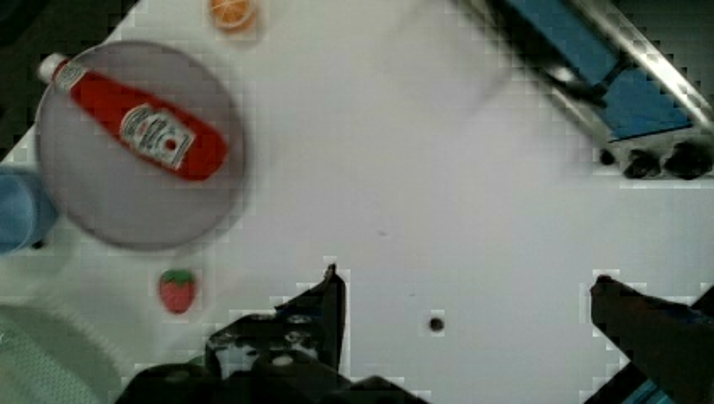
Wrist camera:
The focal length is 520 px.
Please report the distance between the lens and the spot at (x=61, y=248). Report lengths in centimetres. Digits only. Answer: 60.5
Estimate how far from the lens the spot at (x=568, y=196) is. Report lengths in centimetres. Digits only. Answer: 62.5
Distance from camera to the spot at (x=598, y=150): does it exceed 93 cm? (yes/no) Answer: No
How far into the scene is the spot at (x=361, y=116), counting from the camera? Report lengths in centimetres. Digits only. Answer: 61.9
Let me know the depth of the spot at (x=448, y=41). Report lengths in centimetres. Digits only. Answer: 63.1
